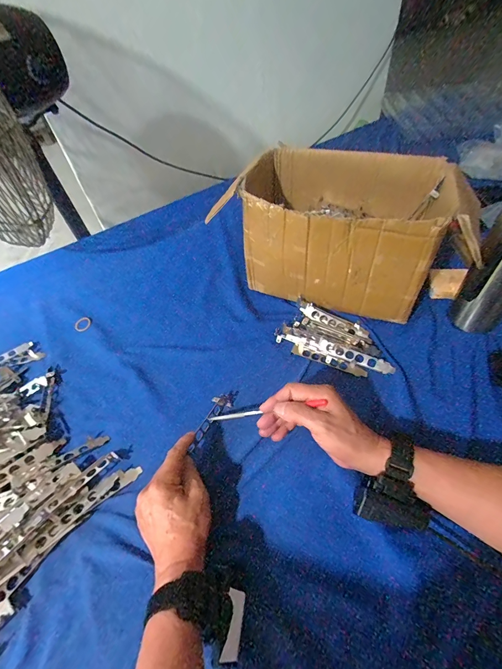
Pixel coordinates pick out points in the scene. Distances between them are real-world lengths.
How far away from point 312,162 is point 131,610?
27.37 inches

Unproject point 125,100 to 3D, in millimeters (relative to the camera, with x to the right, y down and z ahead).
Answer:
(-354, -661, 901)

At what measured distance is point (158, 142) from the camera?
103.1 centimetres

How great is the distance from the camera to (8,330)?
2.101 feet

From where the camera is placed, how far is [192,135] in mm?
1060

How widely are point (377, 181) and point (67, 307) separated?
64.2 centimetres

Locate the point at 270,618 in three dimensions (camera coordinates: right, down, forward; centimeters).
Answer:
(2.0, 30.0, 33.7)

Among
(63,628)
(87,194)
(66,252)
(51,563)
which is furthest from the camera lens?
(87,194)

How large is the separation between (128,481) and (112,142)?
0.92 m

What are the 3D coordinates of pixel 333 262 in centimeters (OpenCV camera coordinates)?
(12.5, -10.9, 48.2)

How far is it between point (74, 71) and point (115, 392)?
83.1cm

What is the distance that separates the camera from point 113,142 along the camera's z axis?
0.91m

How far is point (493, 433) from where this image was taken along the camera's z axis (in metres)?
0.41

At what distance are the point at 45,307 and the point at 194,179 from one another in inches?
24.19

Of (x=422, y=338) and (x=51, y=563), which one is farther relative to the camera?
(x=422, y=338)

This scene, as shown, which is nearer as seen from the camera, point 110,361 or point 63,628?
point 63,628

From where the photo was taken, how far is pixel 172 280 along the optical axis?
0.67 metres

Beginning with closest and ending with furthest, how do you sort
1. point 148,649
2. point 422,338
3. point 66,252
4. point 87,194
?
point 148,649, point 422,338, point 66,252, point 87,194

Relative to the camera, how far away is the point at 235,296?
0.62m

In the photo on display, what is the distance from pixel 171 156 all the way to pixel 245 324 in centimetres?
81.4

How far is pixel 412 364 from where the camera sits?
487mm

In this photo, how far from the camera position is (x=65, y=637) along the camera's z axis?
332 millimetres

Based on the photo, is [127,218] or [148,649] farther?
[127,218]
